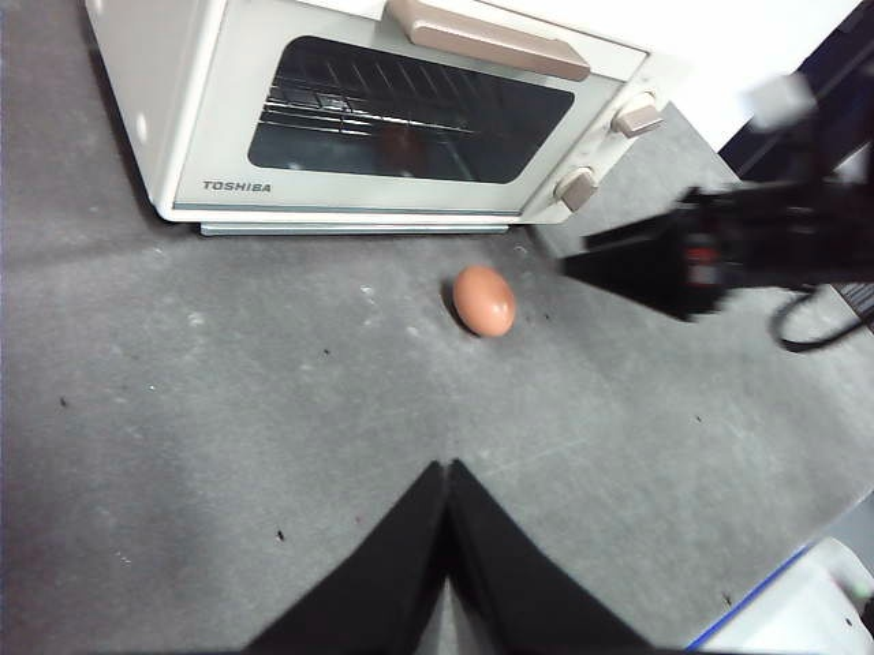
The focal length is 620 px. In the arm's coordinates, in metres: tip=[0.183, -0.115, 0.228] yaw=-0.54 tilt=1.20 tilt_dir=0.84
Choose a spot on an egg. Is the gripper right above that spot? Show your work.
Egg: at (485, 302)
Where the gripper would land: below the image
Gap right in the image ≈ 0.112 m
Gap up in the image ≈ 0.277 m
Image right, in the arm's axes = (cos(yaw), sin(yaw)) = (cos(-0.54), sin(-0.54)) = (0.858, -0.514)
Image up, in the arm's axes = (-sin(yaw), cos(yaw)) = (0.514, 0.858)
Move = gap right × image right + gap up × image up = 0.112 × (0.858, -0.514) + 0.277 × (0.514, 0.858) = (0.238, 0.180) m
Target = tip + move = (0.183, -0.115) + (0.238, 0.180) = (0.421, 0.065) m
Distance to move = √(0.238² + 0.180²) = 0.298 m
Lined up (within 0.02 m)? 0.298 ≥ 0.02, so no
